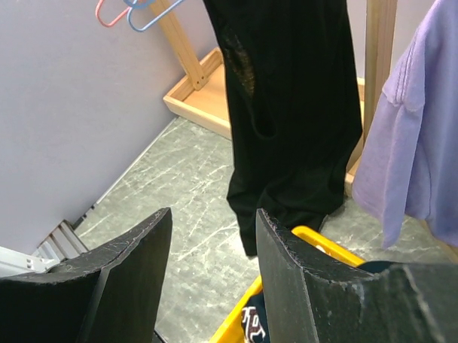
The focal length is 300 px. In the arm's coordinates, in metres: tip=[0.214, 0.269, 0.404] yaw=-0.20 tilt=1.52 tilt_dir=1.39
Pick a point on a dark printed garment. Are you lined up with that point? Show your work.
Dark printed garment: pixel (254, 319)
Going straight down, the gripper lands at: (315, 336)
Gap right in the picture ≈ -0.069 m
Gap up in the picture ≈ 0.014 m
Picture right, in the arm's axes = (cos(yaw), sin(yaw)) = (cos(-0.20), sin(-0.20)) = (0.980, -0.199)
Picture up, in the arm's axes = (-sin(yaw), cos(yaw)) = (0.199, 0.980)
Move = gap right · picture right + gap up · picture up = -0.069 · (0.980, -0.199) + 0.014 · (0.199, 0.980) = (-0.065, 0.027) m
Target = tip + move = (0.214, 0.269) + (-0.065, 0.027) = (0.149, 0.296) m
Distance to move = √((-0.065)² + 0.027²) = 0.070 m
Lined up (within 0.02 m)? 0.070 ≥ 0.02, so no
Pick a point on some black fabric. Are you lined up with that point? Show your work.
Black fabric: pixel (293, 97)
Going straight down, the gripper lands at: (315, 336)
Gap right in the picture ≈ 0.046 m, ignoring height (the point only appears left of the landing spot because of the viewpoint)
Gap up in the picture ≈ 0.299 m
Picture right, in the arm's axes = (cos(yaw), sin(yaw)) = (cos(-0.20), sin(-0.20)) = (0.980, -0.199)
Picture up, in the arm's axes = (-sin(yaw), cos(yaw)) = (0.199, 0.980)
Move = gap right · picture right + gap up · picture up = 0.046 · (0.980, -0.199) + 0.299 · (0.199, 0.980) = (0.105, 0.284) m
Target = tip + move = (0.214, 0.269) + (0.105, 0.284) = (0.319, 0.553) m
Distance to move = √(0.105² + 0.284²) = 0.303 m
Lined up (within 0.02 m)? 0.303 ≥ 0.02, so no
